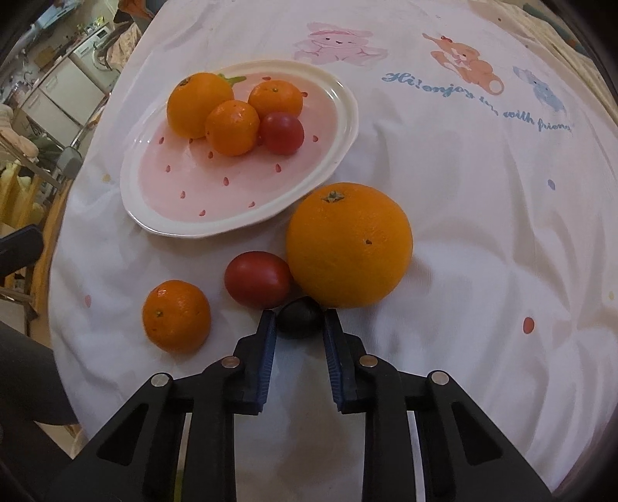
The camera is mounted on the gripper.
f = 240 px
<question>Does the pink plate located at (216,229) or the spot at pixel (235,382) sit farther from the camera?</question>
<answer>The pink plate located at (216,229)</answer>
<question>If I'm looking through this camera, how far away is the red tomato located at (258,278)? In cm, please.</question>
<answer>Around 11.6 centimeters</answer>
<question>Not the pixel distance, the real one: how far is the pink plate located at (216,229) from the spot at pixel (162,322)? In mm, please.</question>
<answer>Around 59 millimeters</answer>
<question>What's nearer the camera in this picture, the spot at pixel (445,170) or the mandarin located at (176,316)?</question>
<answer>The mandarin located at (176,316)</answer>
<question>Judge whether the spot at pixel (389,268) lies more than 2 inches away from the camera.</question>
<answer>Yes</answer>
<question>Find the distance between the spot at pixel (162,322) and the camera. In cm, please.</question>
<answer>Around 10.7 centimeters</answer>
